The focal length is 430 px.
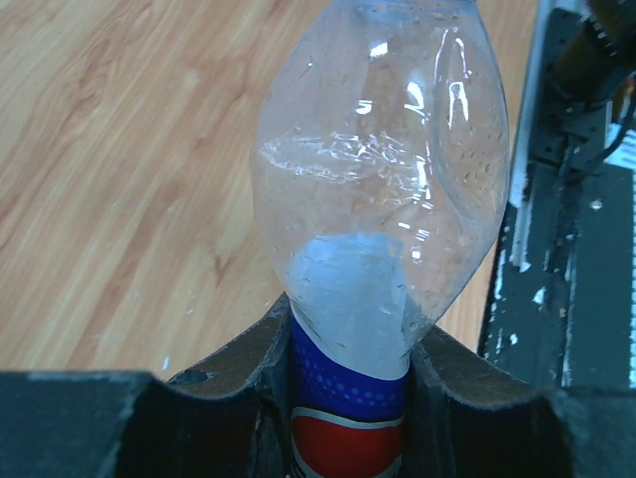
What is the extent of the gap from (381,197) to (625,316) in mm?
363

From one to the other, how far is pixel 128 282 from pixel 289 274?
27.7 centimetres

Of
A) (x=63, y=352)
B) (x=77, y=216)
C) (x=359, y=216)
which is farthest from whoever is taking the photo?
(x=77, y=216)

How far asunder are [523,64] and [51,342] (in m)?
0.476

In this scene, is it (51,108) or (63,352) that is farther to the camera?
(51,108)

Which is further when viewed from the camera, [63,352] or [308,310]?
[63,352]

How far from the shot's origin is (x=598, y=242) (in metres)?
0.353

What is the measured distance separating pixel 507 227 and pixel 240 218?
0.731 feet

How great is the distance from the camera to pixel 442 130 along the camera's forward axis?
0.075 metres

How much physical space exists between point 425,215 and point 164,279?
284 mm

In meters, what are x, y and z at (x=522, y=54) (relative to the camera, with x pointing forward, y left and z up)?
(0.429, -0.211, 0.190)

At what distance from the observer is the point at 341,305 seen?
0.241 ft

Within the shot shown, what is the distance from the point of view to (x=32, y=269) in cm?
31.9

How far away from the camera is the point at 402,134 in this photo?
7.2 centimetres

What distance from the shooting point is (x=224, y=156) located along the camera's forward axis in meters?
0.362

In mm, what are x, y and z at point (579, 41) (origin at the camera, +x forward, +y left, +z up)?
(365, -233, 176)

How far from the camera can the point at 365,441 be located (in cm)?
8.2

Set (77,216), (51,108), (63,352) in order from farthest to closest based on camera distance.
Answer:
(51,108)
(77,216)
(63,352)

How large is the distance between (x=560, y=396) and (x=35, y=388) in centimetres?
4.2

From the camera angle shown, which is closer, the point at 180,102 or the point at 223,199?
the point at 223,199

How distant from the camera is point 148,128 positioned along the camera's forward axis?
0.367 m

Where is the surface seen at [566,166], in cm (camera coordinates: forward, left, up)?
(37.5, -22.6, 6.6)

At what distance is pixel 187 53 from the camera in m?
0.398
